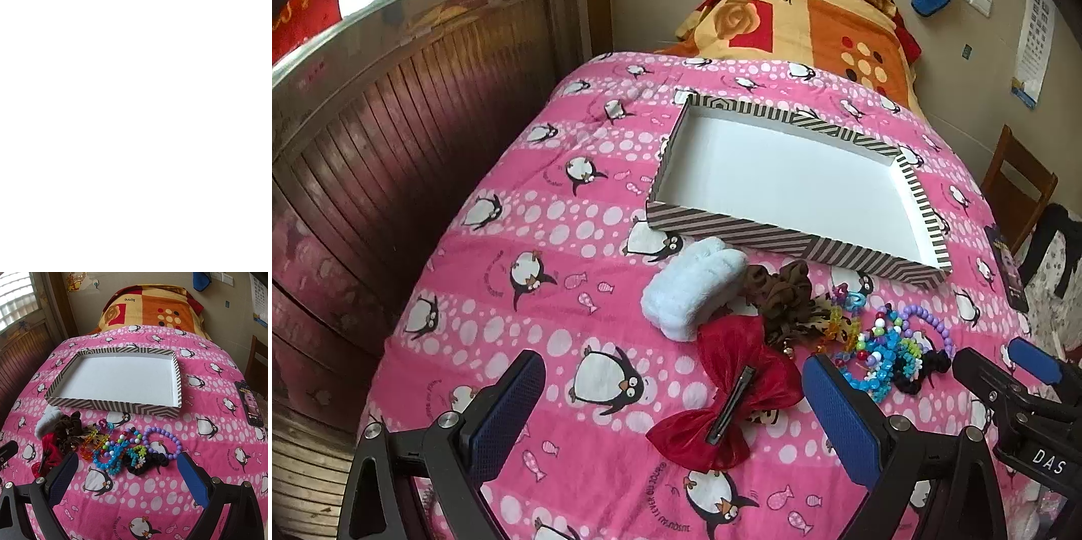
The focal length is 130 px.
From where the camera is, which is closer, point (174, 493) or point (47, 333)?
point (174, 493)

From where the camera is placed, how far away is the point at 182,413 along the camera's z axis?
259mm

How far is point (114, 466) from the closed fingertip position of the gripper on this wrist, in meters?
0.086

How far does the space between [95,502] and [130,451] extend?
0.109 metres

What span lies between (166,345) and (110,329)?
0.289 metres

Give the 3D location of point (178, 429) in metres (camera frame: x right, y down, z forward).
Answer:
(0.088, 0.046, 0.236)

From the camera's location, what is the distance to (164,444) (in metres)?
0.220

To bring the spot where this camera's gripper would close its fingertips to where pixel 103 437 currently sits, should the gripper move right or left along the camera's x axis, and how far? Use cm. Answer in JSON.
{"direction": "left", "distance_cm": 4.9}

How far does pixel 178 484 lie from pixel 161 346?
422 millimetres

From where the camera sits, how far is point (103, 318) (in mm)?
557

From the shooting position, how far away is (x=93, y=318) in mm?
694

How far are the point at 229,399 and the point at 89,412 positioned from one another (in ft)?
1.194

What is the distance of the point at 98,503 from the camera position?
156mm

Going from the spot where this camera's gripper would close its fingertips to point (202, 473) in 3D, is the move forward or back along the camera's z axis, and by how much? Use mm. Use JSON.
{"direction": "back", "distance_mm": 52}

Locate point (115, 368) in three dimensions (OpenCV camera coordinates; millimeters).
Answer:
(-54, -112, 366)

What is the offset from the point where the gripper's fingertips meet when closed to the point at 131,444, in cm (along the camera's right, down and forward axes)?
(0.3, 2.2, 9.8)

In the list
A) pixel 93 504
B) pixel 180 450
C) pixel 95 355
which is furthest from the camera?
pixel 95 355

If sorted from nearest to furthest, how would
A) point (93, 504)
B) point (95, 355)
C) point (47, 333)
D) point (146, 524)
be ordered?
point (146, 524) < point (93, 504) < point (95, 355) < point (47, 333)

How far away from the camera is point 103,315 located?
568 mm

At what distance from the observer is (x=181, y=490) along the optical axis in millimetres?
164

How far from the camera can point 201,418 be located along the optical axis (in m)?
0.250

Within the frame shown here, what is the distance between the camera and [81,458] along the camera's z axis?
0.679 ft

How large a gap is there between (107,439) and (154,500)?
0.446 feet

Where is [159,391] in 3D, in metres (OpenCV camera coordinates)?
(0.060, -0.035, 0.298)

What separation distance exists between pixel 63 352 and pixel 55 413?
1.254 feet

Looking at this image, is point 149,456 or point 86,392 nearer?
point 149,456

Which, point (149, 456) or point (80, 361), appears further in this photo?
point (80, 361)
